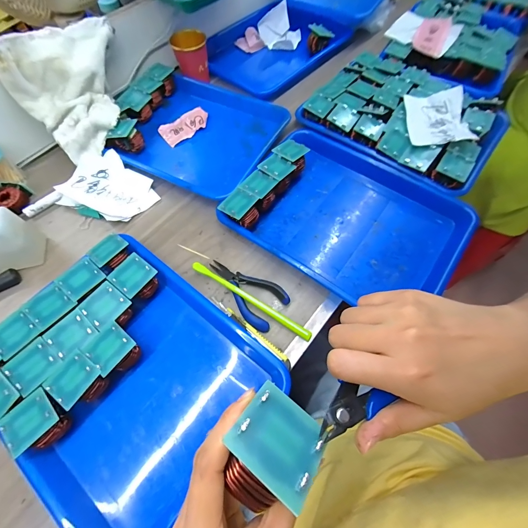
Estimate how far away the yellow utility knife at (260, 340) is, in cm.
35.6
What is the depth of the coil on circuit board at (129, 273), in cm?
36.9
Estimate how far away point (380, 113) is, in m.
0.477
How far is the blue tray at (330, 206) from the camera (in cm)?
42.2
